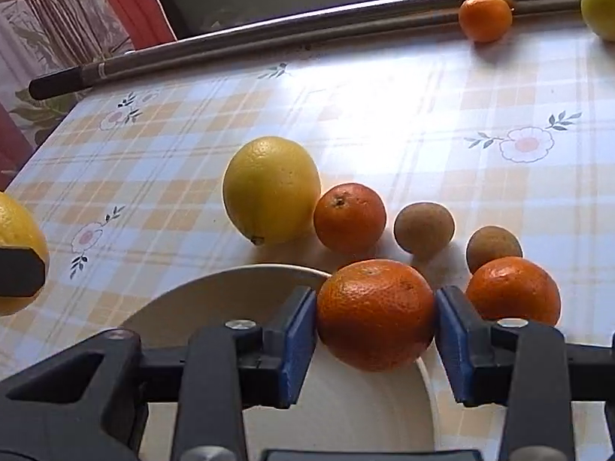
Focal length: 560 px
- If I put my fingers on the right side of the orange at pixel 377,304, from the camera's view, are they between the orange at pixel 377,304 and the yellow fruit at pixel 269,185?
= no
- Which side of the orange at pixel 377,304, right or left in the image, would need padding to protect it from a sideways knock against the yellow fruit at pixel 269,185?
= left
- If the two were slid sideways, each keeping its distance from the camera, until they overlapped in the picture, which of the orange at pixel 377,304 or the yellow fruit at pixel 269,185 would be on top?
= the orange
- Would the camera flash's light be weaker by the time it reached the orange at pixel 377,304 than at the yellow fruit at pixel 269,185?
= no
